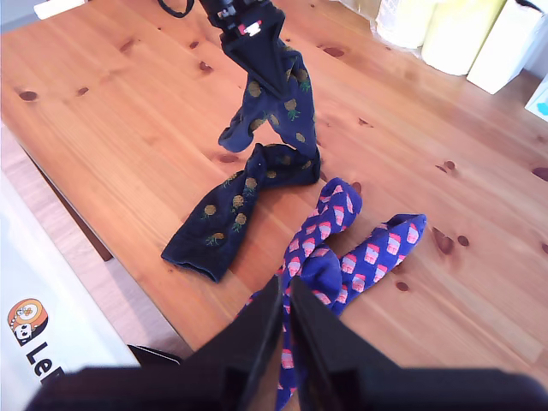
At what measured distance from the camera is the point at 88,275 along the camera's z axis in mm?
1216

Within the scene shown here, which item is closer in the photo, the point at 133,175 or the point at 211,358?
the point at 211,358

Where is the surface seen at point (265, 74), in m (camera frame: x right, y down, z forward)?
(-0.013, -0.123, 0.360)

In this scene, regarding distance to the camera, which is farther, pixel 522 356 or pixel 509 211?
pixel 509 211

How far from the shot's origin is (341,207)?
1.467 ft

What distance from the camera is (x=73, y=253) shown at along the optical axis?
1256 millimetres

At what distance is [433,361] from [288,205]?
0.249 m

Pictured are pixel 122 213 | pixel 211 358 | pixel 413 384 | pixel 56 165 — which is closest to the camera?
pixel 413 384

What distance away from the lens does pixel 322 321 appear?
9.7 centimetres

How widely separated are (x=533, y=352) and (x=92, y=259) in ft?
3.943

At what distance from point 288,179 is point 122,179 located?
0.231m

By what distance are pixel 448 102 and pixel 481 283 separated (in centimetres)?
33.1

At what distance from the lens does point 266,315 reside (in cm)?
10.0

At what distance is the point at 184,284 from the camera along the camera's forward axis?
1.475ft

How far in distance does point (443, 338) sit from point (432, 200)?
18.9 centimetres

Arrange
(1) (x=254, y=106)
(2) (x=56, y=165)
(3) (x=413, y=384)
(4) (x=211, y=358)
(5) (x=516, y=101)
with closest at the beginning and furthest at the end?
1. (3) (x=413, y=384)
2. (4) (x=211, y=358)
3. (1) (x=254, y=106)
4. (2) (x=56, y=165)
5. (5) (x=516, y=101)

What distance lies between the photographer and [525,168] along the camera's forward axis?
0.571 m

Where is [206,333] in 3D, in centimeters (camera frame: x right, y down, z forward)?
(-7.9, 13.5, 41.8)

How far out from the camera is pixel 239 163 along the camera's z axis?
0.560 meters

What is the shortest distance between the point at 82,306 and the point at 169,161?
229 millimetres

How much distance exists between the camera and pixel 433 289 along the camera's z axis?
1.494 feet

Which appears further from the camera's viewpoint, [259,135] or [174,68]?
[174,68]

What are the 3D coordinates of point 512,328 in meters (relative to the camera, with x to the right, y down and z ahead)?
(0.258, 0.134, 0.432)
